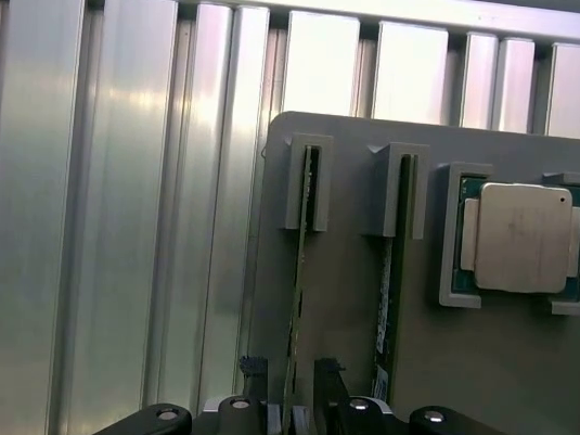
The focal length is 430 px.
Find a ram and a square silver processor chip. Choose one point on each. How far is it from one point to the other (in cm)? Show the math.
Ram: pixel (299, 265), depth ≈ 15.7 cm
Square silver processor chip: pixel (523, 239), depth ≈ 16.9 cm
Gap in the image plane ≈ 9.0 cm
Depth gap = 16.9 - 15.7 = 1.2 cm
Straight-line distance = sqrt(gap in the image plane^2 + depth gap^2) = sqrt(9.0^2 + 1.2^2) = 9.1 cm
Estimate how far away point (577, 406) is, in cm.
18.5
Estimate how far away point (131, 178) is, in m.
0.183
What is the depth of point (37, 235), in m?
0.181
